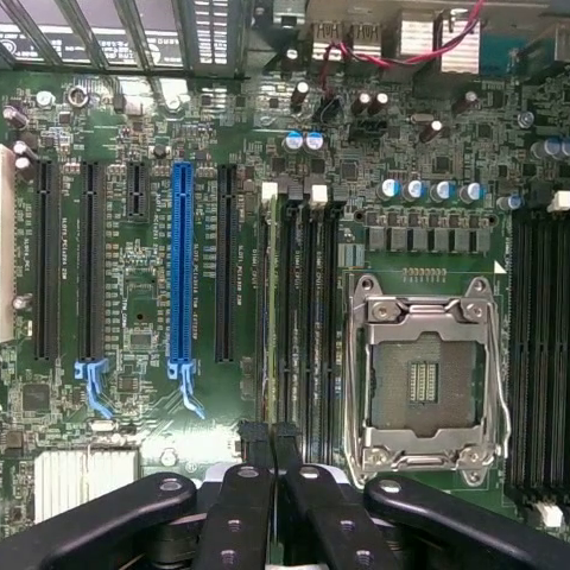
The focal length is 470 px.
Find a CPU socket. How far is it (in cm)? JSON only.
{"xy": [423, 385], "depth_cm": 22.6}
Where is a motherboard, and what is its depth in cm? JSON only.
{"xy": [183, 261], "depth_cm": 21.4}
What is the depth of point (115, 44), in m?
0.19
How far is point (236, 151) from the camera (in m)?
0.22
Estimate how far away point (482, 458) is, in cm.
22.6
